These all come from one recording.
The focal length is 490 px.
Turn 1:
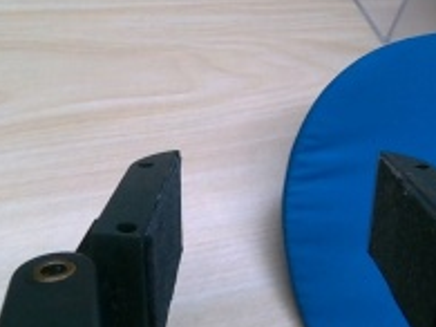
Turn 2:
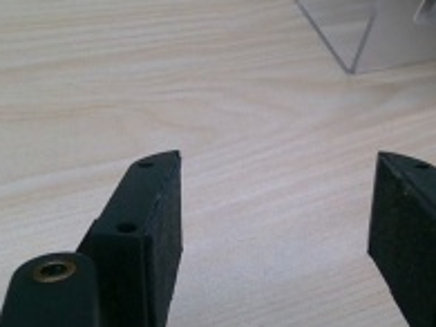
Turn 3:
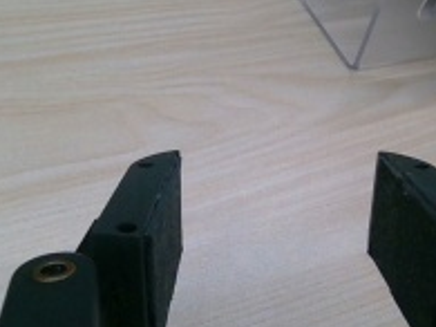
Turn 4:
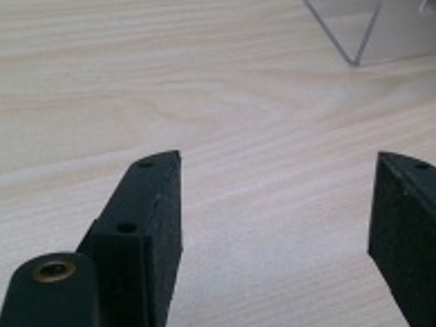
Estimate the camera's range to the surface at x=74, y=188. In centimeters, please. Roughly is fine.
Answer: 17 centimetres
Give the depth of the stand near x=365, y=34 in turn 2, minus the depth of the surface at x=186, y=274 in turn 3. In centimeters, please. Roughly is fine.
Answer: 5 centimetres
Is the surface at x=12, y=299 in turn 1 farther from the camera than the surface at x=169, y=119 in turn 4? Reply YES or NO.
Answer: NO
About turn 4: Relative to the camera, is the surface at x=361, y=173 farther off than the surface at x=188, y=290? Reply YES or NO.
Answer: YES
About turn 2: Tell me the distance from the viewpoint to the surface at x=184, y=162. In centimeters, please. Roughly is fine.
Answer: 19 centimetres
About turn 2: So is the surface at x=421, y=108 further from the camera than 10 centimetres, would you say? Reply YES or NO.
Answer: YES
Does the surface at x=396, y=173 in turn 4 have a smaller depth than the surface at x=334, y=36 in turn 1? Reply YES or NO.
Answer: YES
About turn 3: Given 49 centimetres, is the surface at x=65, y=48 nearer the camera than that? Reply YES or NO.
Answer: YES
